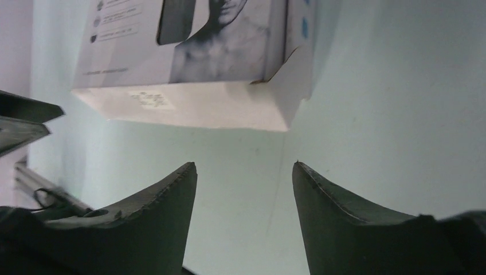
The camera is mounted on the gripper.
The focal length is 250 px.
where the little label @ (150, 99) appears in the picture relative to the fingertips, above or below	above
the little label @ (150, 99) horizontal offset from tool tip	left by 0.093 meters
